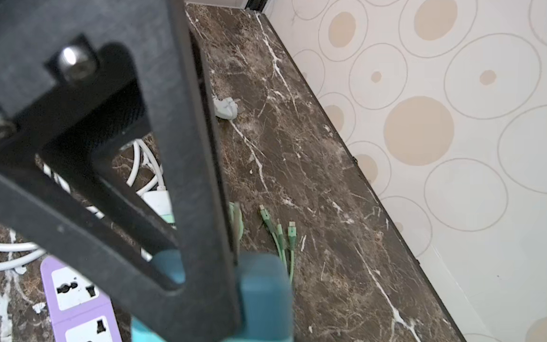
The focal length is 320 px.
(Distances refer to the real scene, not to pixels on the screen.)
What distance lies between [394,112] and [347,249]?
0.798 ft

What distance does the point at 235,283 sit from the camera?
0.075 metres

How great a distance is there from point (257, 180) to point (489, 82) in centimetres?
33.7

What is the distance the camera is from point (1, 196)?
0.056 meters

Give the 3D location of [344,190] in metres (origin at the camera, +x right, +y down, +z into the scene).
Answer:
(0.111, 0.030, 0.561)

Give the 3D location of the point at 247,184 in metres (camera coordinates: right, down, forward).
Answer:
(-0.041, 0.019, 0.455)

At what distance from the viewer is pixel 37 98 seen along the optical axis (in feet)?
0.180

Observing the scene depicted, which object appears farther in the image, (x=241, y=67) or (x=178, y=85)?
(x=241, y=67)

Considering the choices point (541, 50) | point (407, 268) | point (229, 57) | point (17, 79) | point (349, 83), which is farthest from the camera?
point (349, 83)

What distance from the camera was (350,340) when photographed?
41.9 cm

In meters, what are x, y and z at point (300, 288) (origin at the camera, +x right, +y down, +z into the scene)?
(0.030, 0.140, 0.416)

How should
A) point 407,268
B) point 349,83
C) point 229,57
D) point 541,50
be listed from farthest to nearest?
1. point 349,83
2. point 229,57
3. point 407,268
4. point 541,50

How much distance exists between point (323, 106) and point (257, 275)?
24.96 inches

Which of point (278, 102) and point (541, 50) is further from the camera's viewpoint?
point (278, 102)

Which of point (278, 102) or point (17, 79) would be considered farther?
point (278, 102)

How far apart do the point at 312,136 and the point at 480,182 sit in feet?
0.805

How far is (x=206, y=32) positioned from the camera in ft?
1.927

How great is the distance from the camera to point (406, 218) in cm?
60.3

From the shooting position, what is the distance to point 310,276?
1.426 ft

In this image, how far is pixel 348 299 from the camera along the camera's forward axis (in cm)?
44.9

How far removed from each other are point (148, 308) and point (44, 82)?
0.050 m

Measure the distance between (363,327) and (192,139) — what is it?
1.453ft

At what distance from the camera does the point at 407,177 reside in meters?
0.596
